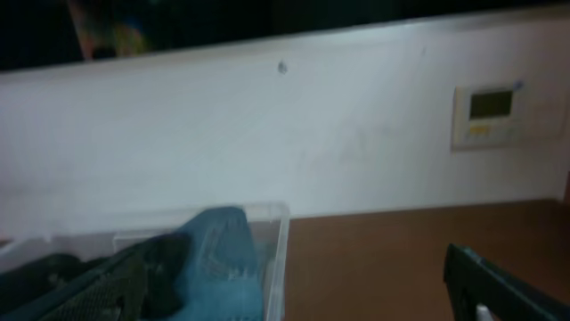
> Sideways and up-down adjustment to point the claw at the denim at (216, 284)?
I'd say 6.4 centimetres left and 15.4 centimetres down.
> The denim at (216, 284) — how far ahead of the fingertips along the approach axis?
13.0 centimetres more.
